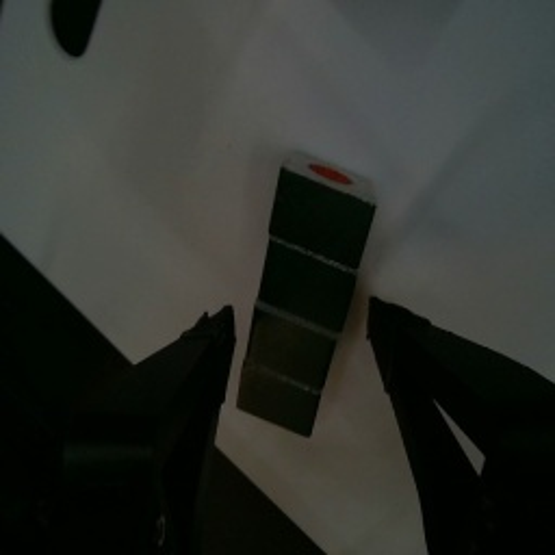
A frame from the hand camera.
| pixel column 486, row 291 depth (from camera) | 14cm |
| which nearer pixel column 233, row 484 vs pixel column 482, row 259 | Pixel column 482, row 259 |
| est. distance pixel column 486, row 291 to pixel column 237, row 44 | 13cm |
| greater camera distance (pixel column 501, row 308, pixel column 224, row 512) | Pixel column 224, row 512 |
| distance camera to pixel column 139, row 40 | 13cm |
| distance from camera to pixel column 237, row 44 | 13cm |
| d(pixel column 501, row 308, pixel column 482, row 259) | 2cm |
